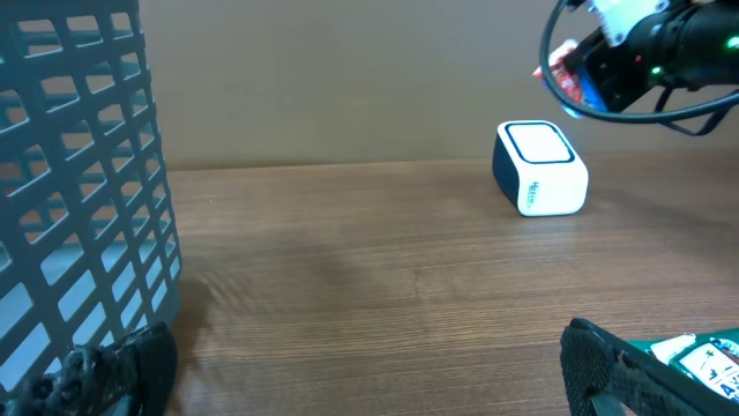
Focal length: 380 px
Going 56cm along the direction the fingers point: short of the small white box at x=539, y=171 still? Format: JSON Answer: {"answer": false}
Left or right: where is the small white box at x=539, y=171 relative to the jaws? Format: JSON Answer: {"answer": "right"}
